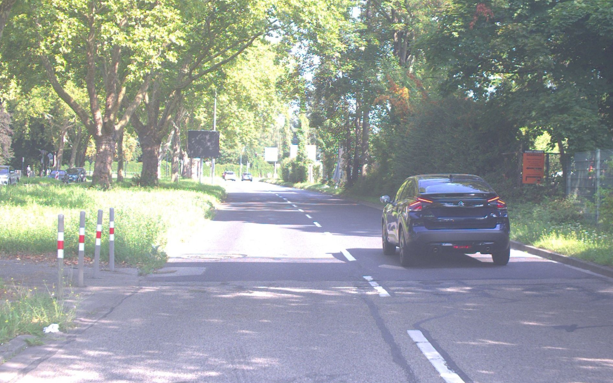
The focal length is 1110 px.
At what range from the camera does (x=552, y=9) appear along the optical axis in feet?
91.6

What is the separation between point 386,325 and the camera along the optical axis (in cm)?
1107

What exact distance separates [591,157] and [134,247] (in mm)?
12816

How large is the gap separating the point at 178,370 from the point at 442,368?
6.72 feet

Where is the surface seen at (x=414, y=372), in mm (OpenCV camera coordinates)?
(828, 1379, 8531)

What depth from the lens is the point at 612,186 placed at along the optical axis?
24.4 meters

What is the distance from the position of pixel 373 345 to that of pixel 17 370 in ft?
10.1

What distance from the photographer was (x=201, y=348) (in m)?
9.71

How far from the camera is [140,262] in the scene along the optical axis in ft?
60.9

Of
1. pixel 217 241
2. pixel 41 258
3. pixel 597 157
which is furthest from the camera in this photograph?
pixel 597 157

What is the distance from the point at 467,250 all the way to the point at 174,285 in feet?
15.1

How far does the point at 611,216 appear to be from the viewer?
2280 cm

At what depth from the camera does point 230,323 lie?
37.1ft

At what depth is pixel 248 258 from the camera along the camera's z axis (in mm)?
20009

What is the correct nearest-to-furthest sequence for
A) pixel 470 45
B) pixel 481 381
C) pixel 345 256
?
1. pixel 481 381
2. pixel 345 256
3. pixel 470 45

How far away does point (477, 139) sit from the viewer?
1268 inches

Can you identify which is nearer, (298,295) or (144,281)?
(298,295)

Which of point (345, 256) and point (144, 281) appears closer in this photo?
point (144, 281)

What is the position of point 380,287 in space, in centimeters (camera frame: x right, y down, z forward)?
(99, 128, 1487)

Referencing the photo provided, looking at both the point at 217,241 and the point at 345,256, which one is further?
the point at 217,241

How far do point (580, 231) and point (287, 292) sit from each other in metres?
10.8

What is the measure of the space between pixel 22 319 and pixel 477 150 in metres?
23.6

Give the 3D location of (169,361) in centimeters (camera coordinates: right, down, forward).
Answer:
(-110, 136, 895)
